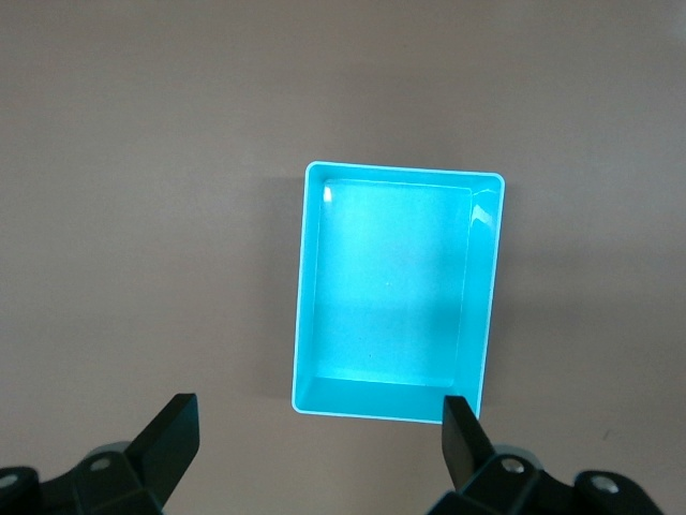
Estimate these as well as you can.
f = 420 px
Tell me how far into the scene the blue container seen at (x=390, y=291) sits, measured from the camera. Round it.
The camera is 0.62m from the blue container seen at (x=390, y=291).
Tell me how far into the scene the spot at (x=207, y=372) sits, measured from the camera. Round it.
The camera is 0.64m from the spot at (x=207, y=372).
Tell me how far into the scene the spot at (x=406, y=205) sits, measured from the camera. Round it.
The camera is 0.61m from the spot at (x=406, y=205).
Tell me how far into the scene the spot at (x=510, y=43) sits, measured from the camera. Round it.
The camera is 0.58m from the spot at (x=510, y=43).
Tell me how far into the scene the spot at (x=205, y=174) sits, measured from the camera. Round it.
The camera is 0.61m from the spot at (x=205, y=174).
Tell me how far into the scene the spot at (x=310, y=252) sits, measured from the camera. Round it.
The camera is 0.58m from the spot at (x=310, y=252).
